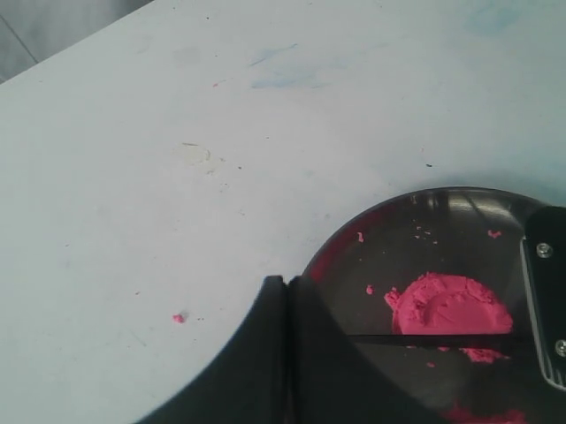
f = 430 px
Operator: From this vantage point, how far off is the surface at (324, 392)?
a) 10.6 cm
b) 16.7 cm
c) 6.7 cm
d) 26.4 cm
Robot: c
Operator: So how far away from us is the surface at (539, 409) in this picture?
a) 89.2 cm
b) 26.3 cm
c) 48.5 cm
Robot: b
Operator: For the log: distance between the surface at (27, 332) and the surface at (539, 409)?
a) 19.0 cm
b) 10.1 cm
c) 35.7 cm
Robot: c
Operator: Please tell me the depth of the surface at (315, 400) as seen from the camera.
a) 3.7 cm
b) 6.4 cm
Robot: b
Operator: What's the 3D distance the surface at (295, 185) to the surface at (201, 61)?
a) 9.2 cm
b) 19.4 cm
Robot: b
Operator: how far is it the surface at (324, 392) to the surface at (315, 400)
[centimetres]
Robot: 0.3 cm
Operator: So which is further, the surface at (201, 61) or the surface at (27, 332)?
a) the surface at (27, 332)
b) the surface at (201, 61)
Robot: b
